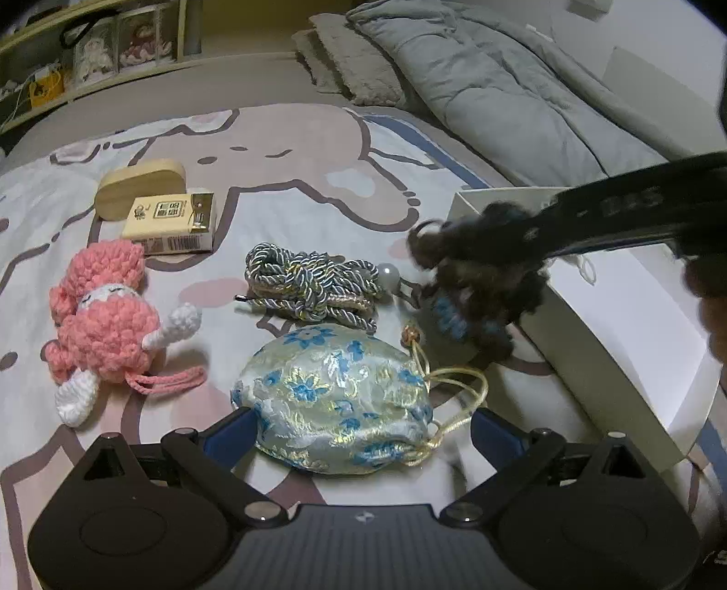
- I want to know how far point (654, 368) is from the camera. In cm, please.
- 23.5 centimetres
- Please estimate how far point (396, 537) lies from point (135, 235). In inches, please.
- 10.1 inches
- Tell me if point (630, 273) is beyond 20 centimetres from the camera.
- yep
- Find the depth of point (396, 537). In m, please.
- 0.049 metres
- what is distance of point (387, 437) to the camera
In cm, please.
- 13.0 centimetres
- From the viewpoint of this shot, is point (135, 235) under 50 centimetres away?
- yep
